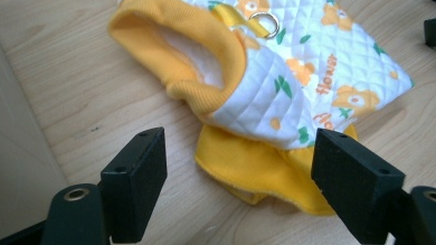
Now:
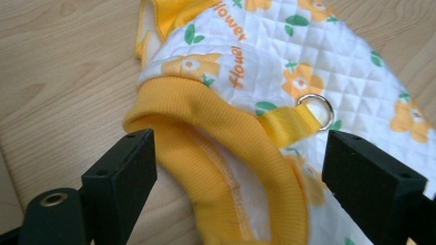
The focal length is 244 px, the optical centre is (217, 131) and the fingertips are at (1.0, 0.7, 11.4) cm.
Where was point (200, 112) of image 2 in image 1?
[166, 11]
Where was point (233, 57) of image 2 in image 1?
out of view
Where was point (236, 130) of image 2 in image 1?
[194, 19]
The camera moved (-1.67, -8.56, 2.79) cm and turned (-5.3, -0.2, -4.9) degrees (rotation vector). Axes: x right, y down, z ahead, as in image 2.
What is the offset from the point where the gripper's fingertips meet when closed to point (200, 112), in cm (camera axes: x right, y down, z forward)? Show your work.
Match in image 1: (166, 11)
Lens distortion: small
With the camera's turn undone = (166, 11) rotated by (5.3, 0.2, 4.9) degrees = (176, -23)
Parallax in y = -23 - 112 = -135 px
Pixels from centre = -23 - 131 = -154 px
Depth = (focal length * move down - pixels from centre * move ahead) / parallax = (244 * (-8.56) - (-154) * 2.79) / (-135) = (-2088.64 - (-429.66)) / (-135) = -1658.98 / (-135) = 12.3 cm
Right of the camera = (x - centre x) * depth / focal length = (200 - 217) * 12.3 / 244 = -0.9 cm
Down from the camera = (y - centre y) * depth / focal length = (112 - 131) * 12.3 / 244 = -1.0 cm
From the fingertips = (right, down, depth) - fingertips = (-0.9, -1.0, 12.3) - (1.0, 0.7, 11.4) = (-1.9, -1.7, 0.9) cm
Between the fingers? maybe
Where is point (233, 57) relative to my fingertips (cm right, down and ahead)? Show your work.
Match in image 1: out of view, so can't triangulate
Estimated depth ≈ 13.4 cm
Right of the camera = (x - centre x) * depth / focal length = (233 - 217) * 13.4 / 244 = 0.9 cm
Down from the camera = (y - centre y) * depth / focal length = (57 - 131) * 13.4 / 244 = -4.1 cm
From the fingertips = (right, down, depth) - fingertips = (0.9, -4.1, 13.4) - (1.0, 0.7, 11.4) = (-0.1, -4.8, 2.0) cm
Between the fingers? no
